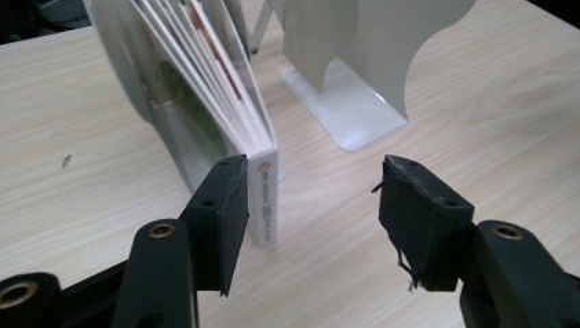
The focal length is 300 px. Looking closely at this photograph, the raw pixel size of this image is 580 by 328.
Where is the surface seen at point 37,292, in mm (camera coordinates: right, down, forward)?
(-46, 24, 54)

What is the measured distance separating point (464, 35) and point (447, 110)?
17.0cm

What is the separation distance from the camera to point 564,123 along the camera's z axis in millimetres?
335

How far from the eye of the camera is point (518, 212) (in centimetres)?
27.0

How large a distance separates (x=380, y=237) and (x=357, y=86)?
0.609ft

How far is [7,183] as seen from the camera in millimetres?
265

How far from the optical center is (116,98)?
12.93 inches

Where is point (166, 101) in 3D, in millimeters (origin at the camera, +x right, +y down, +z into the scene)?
(-133, -67, 321)

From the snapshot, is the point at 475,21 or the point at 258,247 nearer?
the point at 258,247

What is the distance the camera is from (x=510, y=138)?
31.9 centimetres

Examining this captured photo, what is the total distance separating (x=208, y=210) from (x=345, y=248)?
0.194 metres

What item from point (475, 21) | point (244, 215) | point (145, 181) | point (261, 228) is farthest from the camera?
point (475, 21)

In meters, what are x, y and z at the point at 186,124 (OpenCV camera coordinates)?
(-0.107, -0.041, 0.309)

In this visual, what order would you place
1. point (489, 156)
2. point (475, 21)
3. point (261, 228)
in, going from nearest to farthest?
point (261, 228) → point (489, 156) → point (475, 21)

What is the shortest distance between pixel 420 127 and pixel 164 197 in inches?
10.58

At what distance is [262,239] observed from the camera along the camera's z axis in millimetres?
227

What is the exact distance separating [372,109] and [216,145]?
0.174 m

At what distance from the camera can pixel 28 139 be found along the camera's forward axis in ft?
0.959

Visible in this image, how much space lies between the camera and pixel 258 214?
0.189m

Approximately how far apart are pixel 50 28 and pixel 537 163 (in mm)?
2096

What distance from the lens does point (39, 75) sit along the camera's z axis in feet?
1.126

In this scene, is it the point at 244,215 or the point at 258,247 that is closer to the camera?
the point at 244,215

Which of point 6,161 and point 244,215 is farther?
point 6,161
